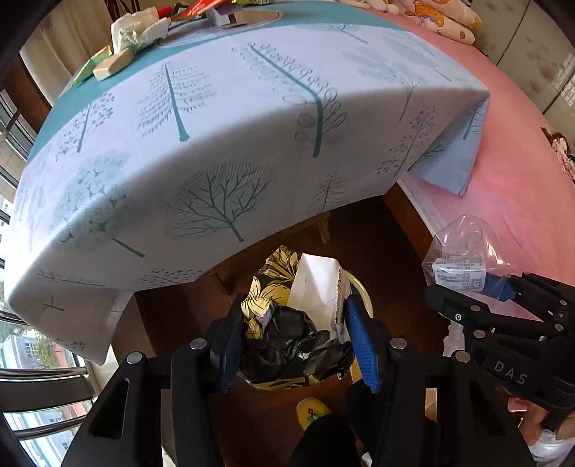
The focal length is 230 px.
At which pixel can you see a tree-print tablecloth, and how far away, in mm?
(213, 139), 134 mm

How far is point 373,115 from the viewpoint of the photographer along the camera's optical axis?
0.177 meters

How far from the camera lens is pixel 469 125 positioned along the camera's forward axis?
262 millimetres

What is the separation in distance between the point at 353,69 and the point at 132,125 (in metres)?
0.199

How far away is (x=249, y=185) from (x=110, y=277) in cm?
17.5

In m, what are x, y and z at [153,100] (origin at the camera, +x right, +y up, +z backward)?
(-0.120, 0.119, -0.151)

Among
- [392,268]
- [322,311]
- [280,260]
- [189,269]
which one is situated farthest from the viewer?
[392,268]

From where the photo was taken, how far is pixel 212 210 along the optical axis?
0.189 meters

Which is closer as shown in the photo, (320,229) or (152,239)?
(152,239)

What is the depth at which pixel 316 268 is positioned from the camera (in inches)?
4.66

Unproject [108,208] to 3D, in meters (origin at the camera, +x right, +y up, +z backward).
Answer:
(-0.125, 0.019, -0.122)

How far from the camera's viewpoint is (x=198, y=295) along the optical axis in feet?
2.363

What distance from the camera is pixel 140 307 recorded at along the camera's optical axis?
67.9cm

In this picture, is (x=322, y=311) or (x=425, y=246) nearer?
(x=322, y=311)

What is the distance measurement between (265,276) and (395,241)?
78.8cm

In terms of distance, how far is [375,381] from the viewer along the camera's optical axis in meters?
0.061

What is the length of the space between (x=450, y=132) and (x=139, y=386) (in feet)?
1.514

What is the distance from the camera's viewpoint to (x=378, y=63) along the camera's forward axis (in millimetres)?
174
